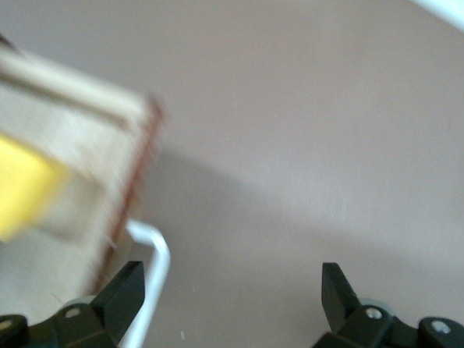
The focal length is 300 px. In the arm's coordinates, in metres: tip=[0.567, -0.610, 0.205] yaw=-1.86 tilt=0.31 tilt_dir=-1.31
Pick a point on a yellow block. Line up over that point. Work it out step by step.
Yellow block: pixel (32, 176)
Spot straight below the gripper: (198, 229)
Error right in the image ~ -0.106 m
Error up in the image ~ 0.057 m
Image right, in the arm's axes = (cos(yaw), sin(yaw)) = (cos(-1.86), sin(-1.86)) = (-0.285, -0.958)
Image up, in the arm's axes = (-sin(yaw), cos(yaw)) = (0.958, -0.285)
Move = error right * image right + error up * image up = -0.106 * (-0.285, -0.958) + 0.057 * (0.958, -0.285) = (0.085, 0.085) m
Target = tip + move = (0.567, -0.610) + (0.085, 0.085) = (0.652, -0.525) m
Distance to move = sqrt(0.085**2 + 0.085**2) = 0.120 m
Lined up already (within 0.02 m)? 0.120 >= 0.02, so no
